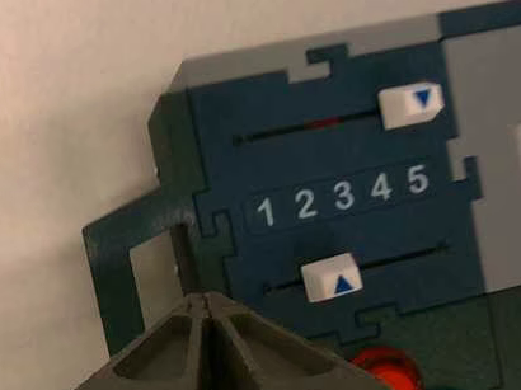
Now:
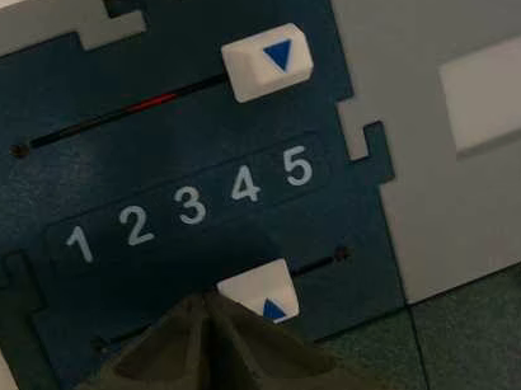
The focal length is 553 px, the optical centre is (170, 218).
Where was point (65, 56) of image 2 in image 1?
[276, 84]
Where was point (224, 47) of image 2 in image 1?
[381, 91]
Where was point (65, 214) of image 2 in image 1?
[260, 188]
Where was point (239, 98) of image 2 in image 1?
[386, 126]
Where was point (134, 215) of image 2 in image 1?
[305, 196]
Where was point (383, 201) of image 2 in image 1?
[473, 212]
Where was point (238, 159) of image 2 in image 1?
[380, 167]
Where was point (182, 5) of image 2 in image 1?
[353, 64]
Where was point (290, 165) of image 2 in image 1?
[412, 178]
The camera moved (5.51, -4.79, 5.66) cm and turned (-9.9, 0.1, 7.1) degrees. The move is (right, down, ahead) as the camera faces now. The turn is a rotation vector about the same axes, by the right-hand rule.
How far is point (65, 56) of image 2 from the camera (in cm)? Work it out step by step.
Same point in image 1: (276, 84)
Lens distortion: small
With the camera's turn undone = (276, 84) rotated by (9.9, -0.1, -7.1) degrees = (257, -36)
Disparity in x = 257 - 65 = 192 px
Pixels from centre = 257 - 170 = 87 px
Depth = (focal length * move right - pixels from centre * move ahead) / disparity = (553 * 5.51 - 87 * 5.66) / 192 = (3047.03 - 492.42) / 192 = 2554.61 / 192 = 13.3 cm
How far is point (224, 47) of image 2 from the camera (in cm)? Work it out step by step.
Same point in image 1: (381, 91)
Lens distortion: small
With the camera's turn undone = (381, 91) rotated by (9.9, -0.1, -7.1) degrees = (368, -42)
Disparity in x = 368 - 224 = 144 px
Pixels from centre = 368 - 170 = 198 px
Depth = (focal length * move right - pixels from centre * move ahead) / disparity = (553 * 5.51 - 198 * 5.66) / 144 = (3047.03 - 1120.68) / 144 = 1926.35 / 144 = 13.4 cm
